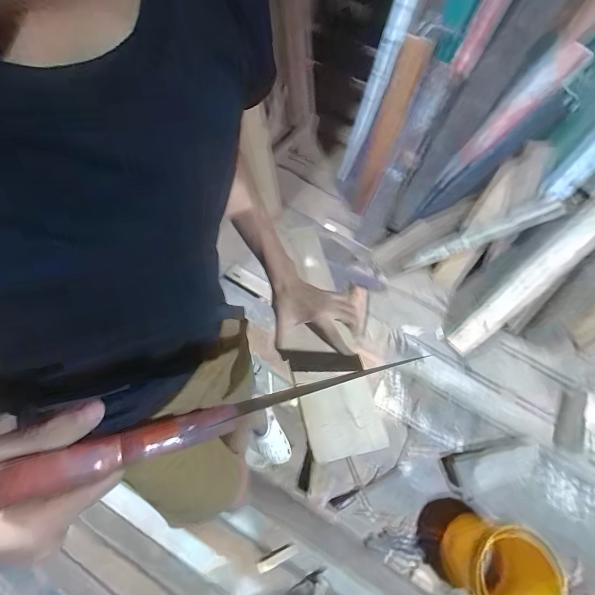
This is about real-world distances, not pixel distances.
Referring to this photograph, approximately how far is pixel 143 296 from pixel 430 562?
1345 millimetres

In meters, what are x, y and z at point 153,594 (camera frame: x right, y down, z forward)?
(-0.428, 0.883, 1.009)

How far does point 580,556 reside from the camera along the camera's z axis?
1.186 m

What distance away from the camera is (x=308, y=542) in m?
1.113

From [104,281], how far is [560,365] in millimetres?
1763

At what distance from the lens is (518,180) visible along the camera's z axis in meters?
1.381

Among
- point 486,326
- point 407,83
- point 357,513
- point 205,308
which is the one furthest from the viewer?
point 486,326

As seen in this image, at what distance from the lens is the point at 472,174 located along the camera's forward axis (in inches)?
57.00

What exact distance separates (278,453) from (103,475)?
104.2cm

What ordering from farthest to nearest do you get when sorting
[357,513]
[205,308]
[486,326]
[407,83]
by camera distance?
[486,326] → [407,83] → [357,513] → [205,308]

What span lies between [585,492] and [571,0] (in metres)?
1.704

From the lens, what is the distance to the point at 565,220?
1313 mm

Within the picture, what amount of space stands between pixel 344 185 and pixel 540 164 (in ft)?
2.665

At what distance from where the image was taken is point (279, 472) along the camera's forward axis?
3.988ft

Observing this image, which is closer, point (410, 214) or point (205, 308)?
point (205, 308)

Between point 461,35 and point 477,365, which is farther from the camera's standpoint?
point 477,365

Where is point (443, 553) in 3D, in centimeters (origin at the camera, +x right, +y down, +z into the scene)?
(50.9, 88.9, 118.0)

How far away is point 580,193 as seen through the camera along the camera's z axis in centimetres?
136.0

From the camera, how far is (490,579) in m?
1.113

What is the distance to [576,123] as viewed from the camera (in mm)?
1279

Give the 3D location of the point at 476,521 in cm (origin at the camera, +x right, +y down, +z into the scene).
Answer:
(64.1, 80.1, 121.5)

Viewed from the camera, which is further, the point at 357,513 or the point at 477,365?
the point at 477,365

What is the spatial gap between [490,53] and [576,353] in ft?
4.147
